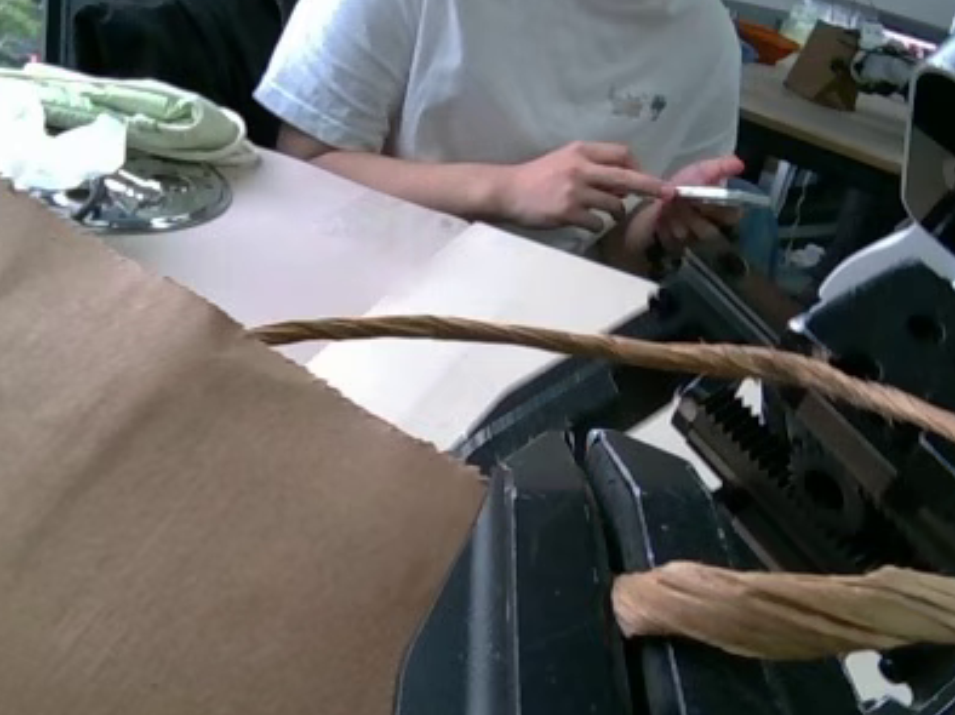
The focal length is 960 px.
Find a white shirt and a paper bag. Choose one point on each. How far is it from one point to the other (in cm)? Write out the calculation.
White shirt: pixel (454, 35), depth ≈ 86.3 cm
Paper bag: pixel (83, 580), depth ≈ 10.2 cm
Offset across the image ≈ 36.9 cm
Depth offset = 86.3 - 10.2 = 76.1 cm
Straight-line distance = sqrt(offset across the image^2 + depth offset^2) = sqrt(36.9^2 + 76.1^2) = 84.6 cm
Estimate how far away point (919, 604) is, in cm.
6.3
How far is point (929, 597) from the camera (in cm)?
6.3
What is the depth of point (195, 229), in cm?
59.9
